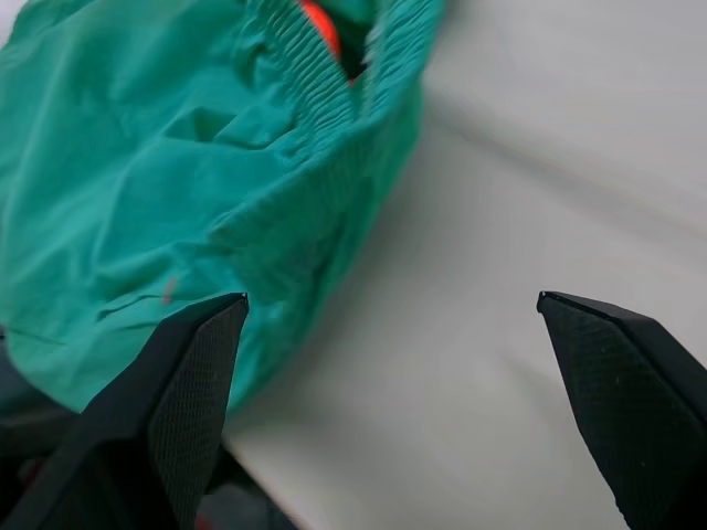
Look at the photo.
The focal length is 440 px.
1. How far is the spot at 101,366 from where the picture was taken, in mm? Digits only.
148
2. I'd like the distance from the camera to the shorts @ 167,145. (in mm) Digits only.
165
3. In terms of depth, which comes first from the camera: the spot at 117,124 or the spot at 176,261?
spot at 176,261
